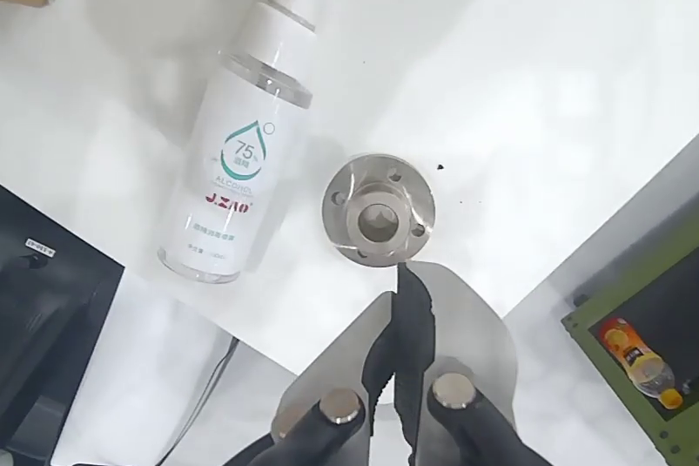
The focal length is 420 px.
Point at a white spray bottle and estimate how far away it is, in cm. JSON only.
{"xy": [249, 127], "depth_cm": 16.4}
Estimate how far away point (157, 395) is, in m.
0.609
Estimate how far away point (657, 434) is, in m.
0.542
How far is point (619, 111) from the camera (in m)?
0.195
